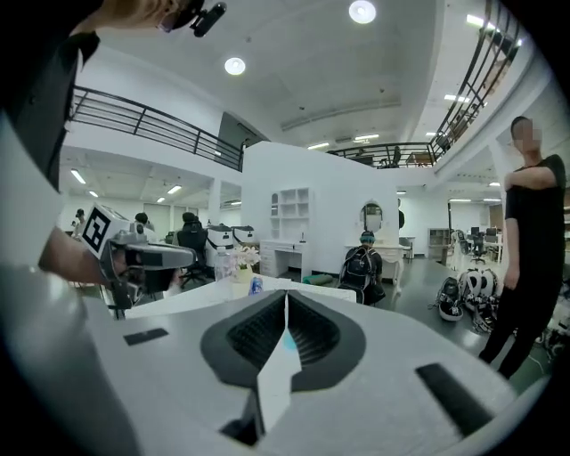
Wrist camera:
Is the camera closer to the spot at pixel (304, 254) than to the spot at pixel (272, 183)?
Yes

Can you tell how far the spot at pixel (248, 207) is from the camera?
Around 381 cm

How much greater is the camera distance to the spot at pixel (250, 110) than to the spot at pixel (196, 174)?
Around 126 cm

what is distance of the spot at pixel (264, 105) to the camera
Around 470 cm

Q: distance between the spot at pixel (272, 183) and the spot at pixel (248, 207)?
Around 99 cm

Has the spot at pixel (270, 219) got more than 450 cm of space between it and the camera?
No

In the actual world, the spot at pixel (264, 105) is how far from the spot at pixel (270, 219)?
Around 524 cm

Any idea how far the spot at pixel (250, 110) is from the spot at pixel (196, 174)?
Around 347 cm

